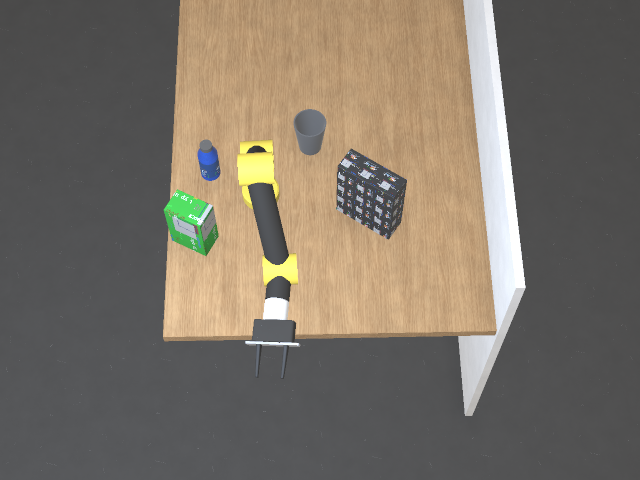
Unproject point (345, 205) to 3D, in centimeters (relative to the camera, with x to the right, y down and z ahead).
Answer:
(6.1, -8.3, 254.1)

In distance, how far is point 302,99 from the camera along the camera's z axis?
2.735m

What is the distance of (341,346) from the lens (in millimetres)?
3081

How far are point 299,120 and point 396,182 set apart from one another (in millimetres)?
356

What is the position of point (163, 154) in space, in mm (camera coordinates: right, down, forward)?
(-497, -272, 3377)

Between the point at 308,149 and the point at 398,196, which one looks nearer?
the point at 398,196

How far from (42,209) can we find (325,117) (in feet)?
3.506

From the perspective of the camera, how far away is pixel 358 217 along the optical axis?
255.0 centimetres

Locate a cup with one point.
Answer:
(310, 130)

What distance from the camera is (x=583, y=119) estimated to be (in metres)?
3.436

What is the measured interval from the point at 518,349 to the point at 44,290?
1408 mm

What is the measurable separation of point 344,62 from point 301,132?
26.5cm

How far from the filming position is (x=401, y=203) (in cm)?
246.4

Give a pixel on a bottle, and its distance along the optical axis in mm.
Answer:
[208,161], 2545 mm

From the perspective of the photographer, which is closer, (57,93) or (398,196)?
(398,196)

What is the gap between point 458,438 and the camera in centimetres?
295.7

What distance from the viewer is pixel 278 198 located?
8.504 feet

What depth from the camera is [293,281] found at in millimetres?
2326

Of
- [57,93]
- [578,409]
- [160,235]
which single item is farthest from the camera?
[57,93]
